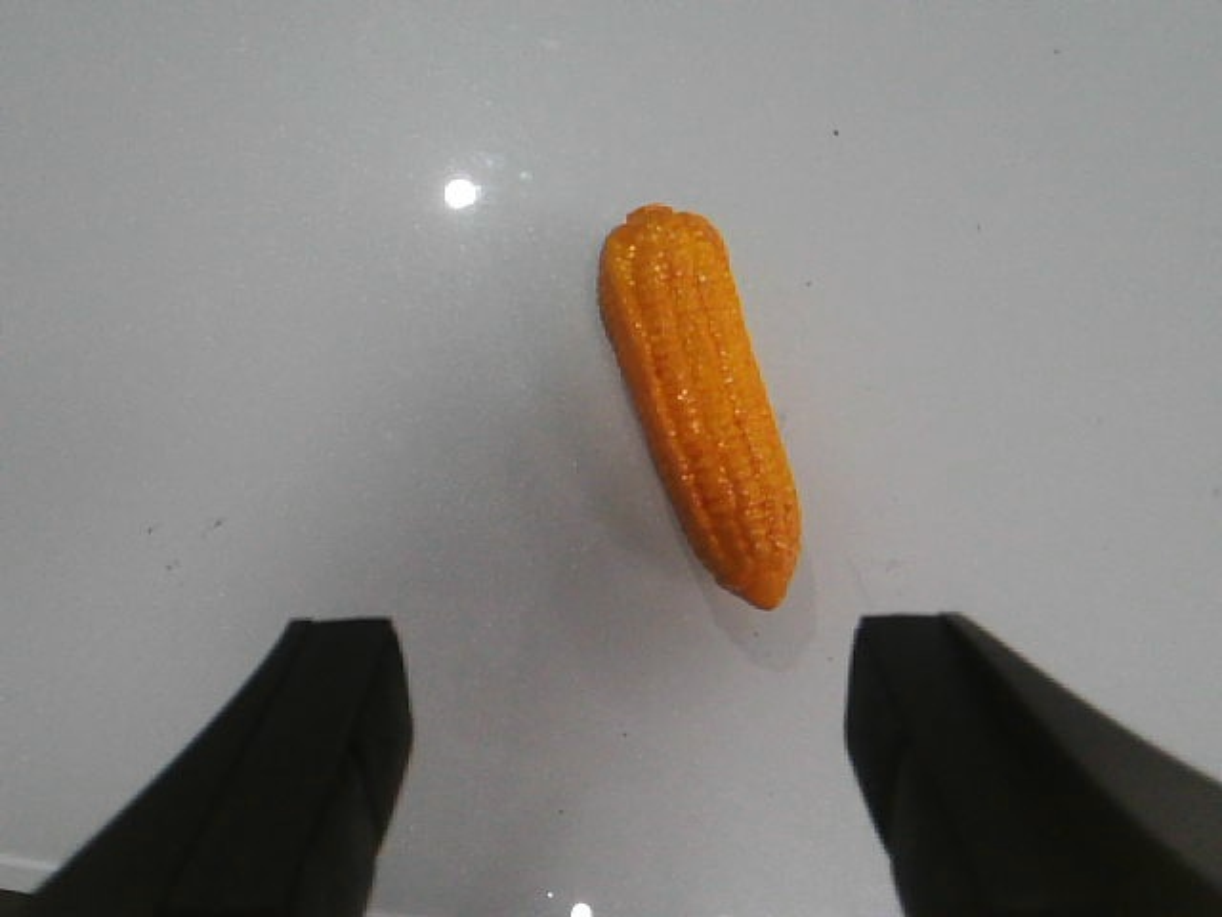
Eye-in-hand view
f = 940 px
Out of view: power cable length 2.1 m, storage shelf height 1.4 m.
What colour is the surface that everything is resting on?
The surface is light grey.
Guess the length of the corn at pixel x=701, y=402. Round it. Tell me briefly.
around 14 centimeters
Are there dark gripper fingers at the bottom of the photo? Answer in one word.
Yes
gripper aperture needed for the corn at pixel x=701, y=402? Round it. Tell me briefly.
About 4 centimeters across.
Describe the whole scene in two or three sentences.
An orange toy-like ear of corn lies on a smooth, pale grey surface marked with a few small dark specks. Two blurry dark gripper fingers reach in from the bottom left and bottom right. A bright spot of light reflects off the surface to the left of the corn.
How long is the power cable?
The power cable is 2.1 m long.
